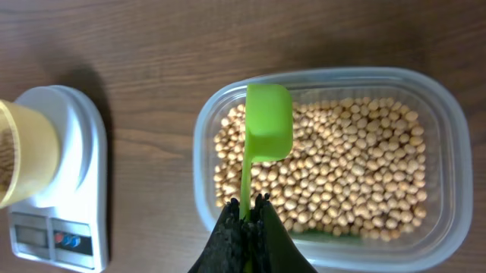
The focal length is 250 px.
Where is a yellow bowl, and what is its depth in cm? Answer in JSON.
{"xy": [36, 140], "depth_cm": 24.4}
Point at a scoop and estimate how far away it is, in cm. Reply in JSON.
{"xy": [269, 139], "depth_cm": 11.3}
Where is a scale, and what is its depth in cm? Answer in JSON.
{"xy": [58, 219], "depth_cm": 29.4}
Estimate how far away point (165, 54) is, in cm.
27.6
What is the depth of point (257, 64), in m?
0.240
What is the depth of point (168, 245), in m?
0.266
